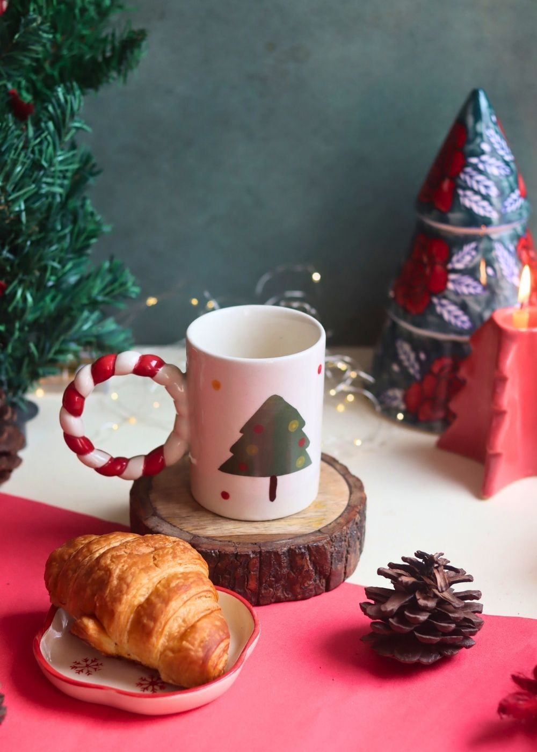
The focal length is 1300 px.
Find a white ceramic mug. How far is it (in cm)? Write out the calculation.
Pixel: (229, 411)
Opposite edges: (62, 425), (322, 402)
Size in the image = √((322 − 62)² + (425 − 402)²) = 261 px
Actual size ≈ 12.5 cm
Distance from the camera = focal length × actual size ÷ size in the image = 1300 × 12.5 ÷ 261 = 62.3 cm
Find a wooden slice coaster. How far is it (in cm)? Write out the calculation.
Pixel: (263, 544)
Opposite edges: (130, 515), (360, 549)
Size in the image = √((360 − 130)² + (549 − 515)²) = 232 px
Actual size ≈ 11.2 cm
Distance from the camera = focal length × actual size ÷ size in the image = 1300 × 11.2 ÷ 232 = 62.8 cm
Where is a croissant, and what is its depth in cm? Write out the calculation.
Pixel: (143, 603)
Opposite edges: (56, 550), (225, 654)
Size in the image = √((225 − 56)² + (654 − 550)²) = 198 px
Actual size ≈ 8.6 cm
Distance from the camera = focal length × actual size ÷ size in the image = 1300 × 8.6 ÷ 198 = 56.5 cm
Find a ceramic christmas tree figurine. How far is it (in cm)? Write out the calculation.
Pixel: (454, 266)
Opposite edges: (409, 419), (484, 95)
Size in the image = √((484 − 409)² + (419 − 95)²) = 333 px
Actual size ≈ 19.8 cm
Distance from the camera = focal length × actual size ÷ size in the image = 1300 × 19.8 ÷ 333 = 77.3 cm
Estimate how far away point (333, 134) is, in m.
0.846
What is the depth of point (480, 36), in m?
0.822
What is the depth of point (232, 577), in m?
0.611
